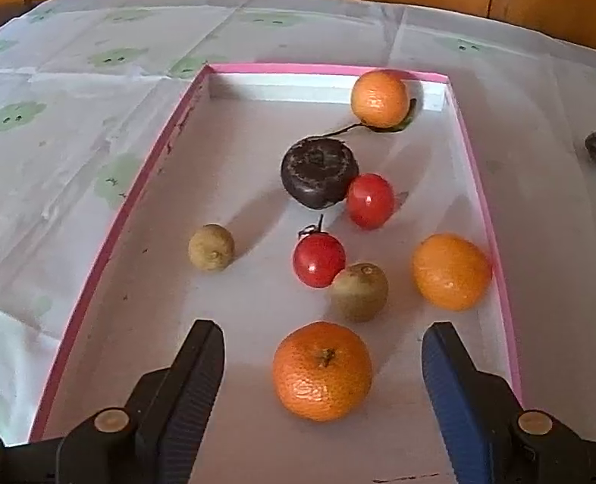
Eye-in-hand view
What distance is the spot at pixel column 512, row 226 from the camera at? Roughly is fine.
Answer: ~26 cm.
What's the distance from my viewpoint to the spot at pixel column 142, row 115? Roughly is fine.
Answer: ~34 cm.
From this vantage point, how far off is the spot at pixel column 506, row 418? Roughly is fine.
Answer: ~8 cm.
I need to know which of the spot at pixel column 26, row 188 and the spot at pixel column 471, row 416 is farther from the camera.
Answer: The spot at pixel column 26, row 188.
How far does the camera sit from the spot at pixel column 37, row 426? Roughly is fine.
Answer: ~15 cm.
